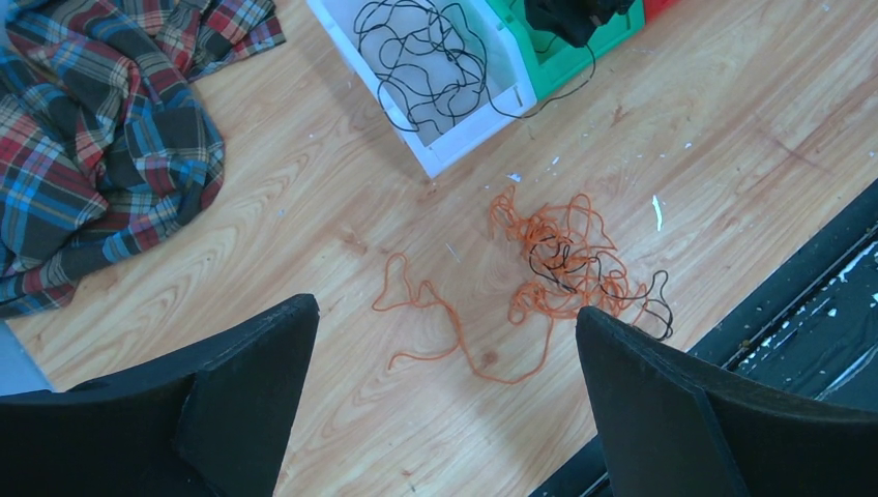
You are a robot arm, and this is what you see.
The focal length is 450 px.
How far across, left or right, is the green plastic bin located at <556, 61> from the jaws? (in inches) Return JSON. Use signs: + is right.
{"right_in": 3.7}

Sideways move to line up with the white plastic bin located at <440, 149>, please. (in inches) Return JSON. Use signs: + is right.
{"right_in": -0.4}

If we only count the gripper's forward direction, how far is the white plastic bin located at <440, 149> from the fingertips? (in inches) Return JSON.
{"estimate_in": 9.6}

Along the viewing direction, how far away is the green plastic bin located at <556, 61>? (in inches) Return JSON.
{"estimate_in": 15.7}

